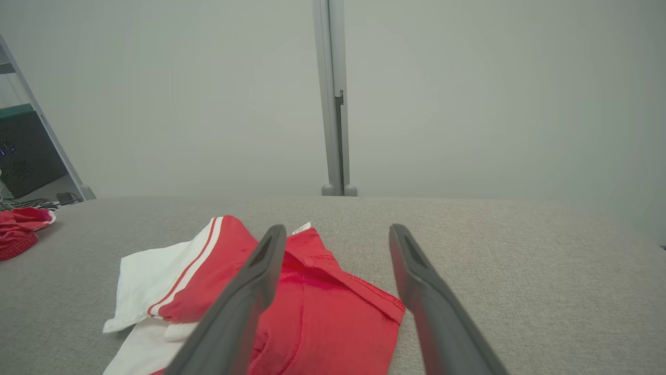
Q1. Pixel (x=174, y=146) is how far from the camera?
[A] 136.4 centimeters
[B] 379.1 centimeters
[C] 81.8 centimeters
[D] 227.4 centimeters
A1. C

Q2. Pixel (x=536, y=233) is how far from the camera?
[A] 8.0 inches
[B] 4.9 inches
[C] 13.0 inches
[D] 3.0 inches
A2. C

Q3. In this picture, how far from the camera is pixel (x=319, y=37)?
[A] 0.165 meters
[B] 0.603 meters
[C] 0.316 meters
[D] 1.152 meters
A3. B

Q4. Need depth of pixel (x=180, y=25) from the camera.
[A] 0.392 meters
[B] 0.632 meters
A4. B

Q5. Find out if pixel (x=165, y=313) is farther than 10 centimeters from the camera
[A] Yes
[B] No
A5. A

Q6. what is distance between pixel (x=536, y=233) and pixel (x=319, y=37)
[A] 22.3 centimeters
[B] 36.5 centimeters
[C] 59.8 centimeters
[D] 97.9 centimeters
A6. C

